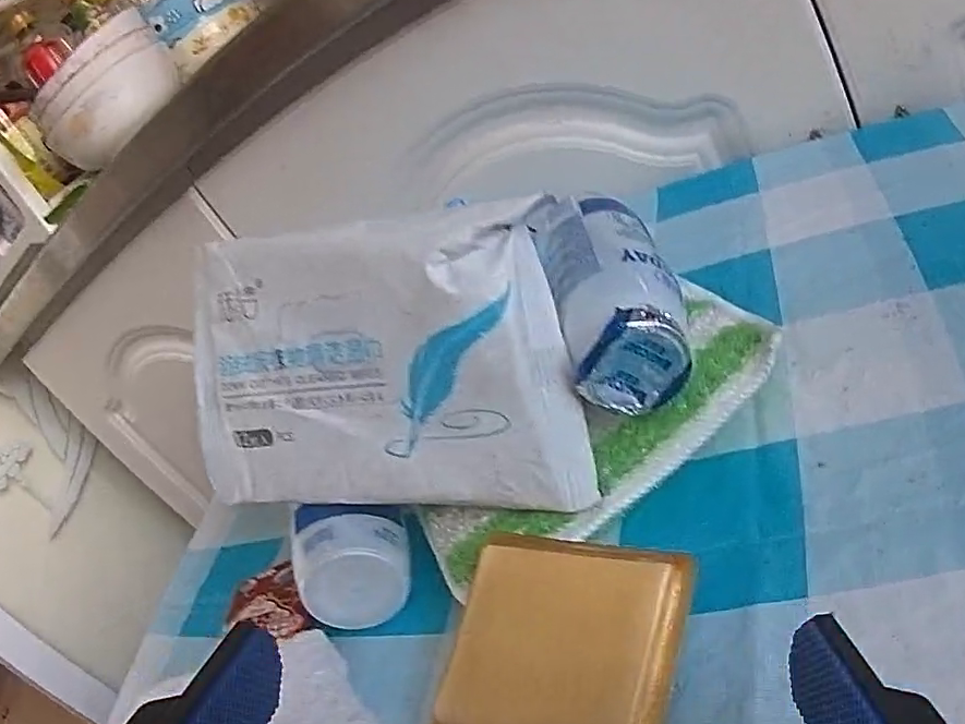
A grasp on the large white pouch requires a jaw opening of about 86 millimetres.
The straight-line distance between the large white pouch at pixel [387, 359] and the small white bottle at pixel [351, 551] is 62 millimetres.
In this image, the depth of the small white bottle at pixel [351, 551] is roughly 205 millimetres.
